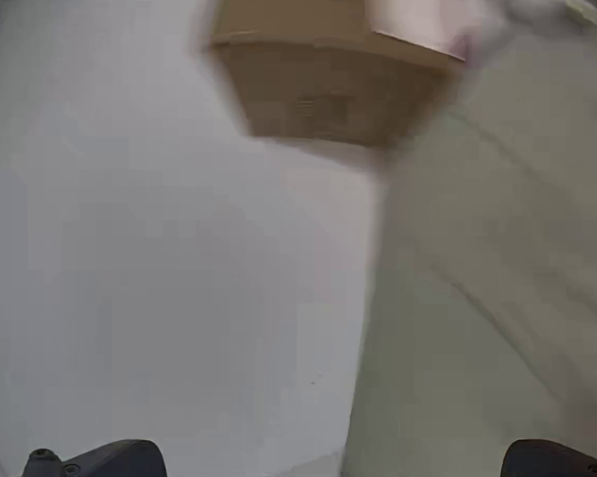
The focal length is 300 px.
Query: the point at 107,304 further from lens than the point at 523,400
Result: Yes.
Query: Give me the depth of the point at 497,151. (Unit: cm)
Result: 33.5
Query: Find the depth of the point at 386,319. (Unit: cm)
Result: 78.4
Query: How far does the point at 230,449 sit from the point at 523,400 (cm)?
Result: 135.2
Query: Please give distance of the point at 145,112 from the point at 332,379. (Unit: cm)
Result: 131.2
Query: How far into the scene is the point at 230,449, counting from the camera (cm)?
Result: 114.5
Query: From the camera, how far is the point at 332,379 (cm)?
Result: 112.4
